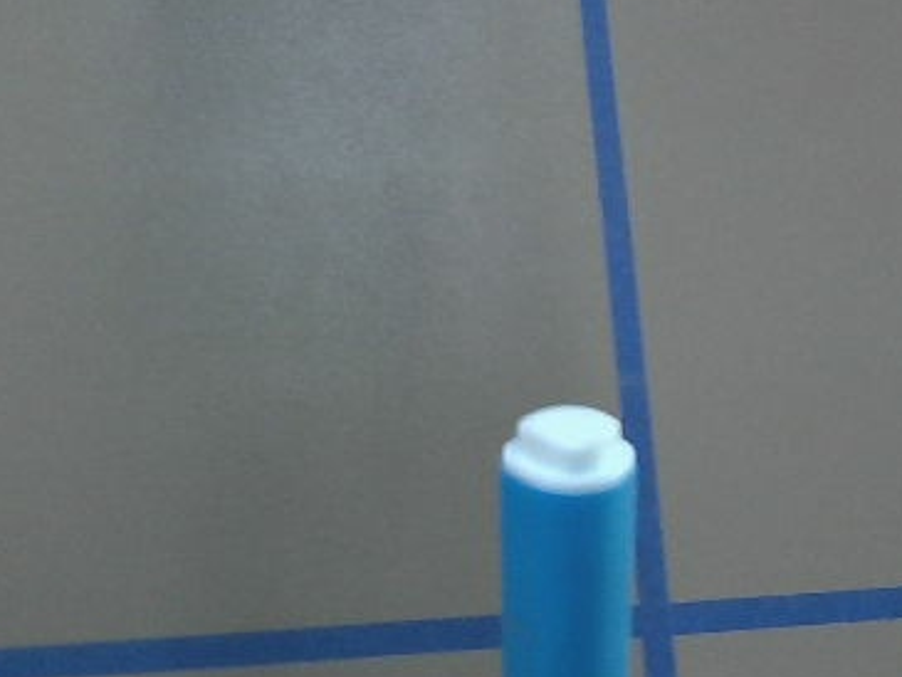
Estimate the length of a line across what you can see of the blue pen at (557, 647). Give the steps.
True span: about 1.5 cm
Opposite edges: (502, 647), (628, 647)
Span in the image = 628 - 502 = 126 px
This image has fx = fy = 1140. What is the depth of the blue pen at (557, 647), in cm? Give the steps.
Depth = focal length * true span / span in the image = 1140 * 1.5 / 126 = 13.6 cm
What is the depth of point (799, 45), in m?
0.44
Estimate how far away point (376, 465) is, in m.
0.37
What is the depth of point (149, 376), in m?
0.38
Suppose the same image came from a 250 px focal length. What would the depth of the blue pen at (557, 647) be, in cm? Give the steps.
Depth = focal length * true span / span in the image = 250 * 1.5 / 126 = 3.0 cm
